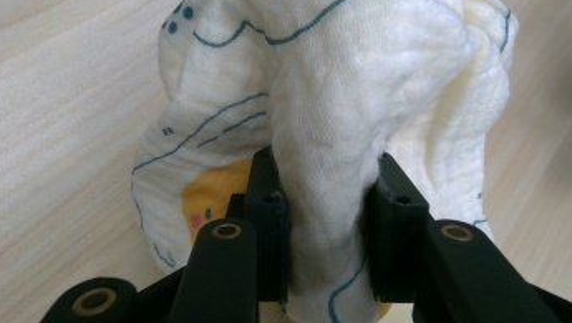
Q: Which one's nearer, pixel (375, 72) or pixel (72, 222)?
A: Pixel (375, 72)
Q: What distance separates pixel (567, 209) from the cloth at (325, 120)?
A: 0.257 meters
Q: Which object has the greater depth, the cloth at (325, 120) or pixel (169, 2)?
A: Pixel (169, 2)
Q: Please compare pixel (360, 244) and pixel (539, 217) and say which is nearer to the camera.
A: Pixel (360, 244)
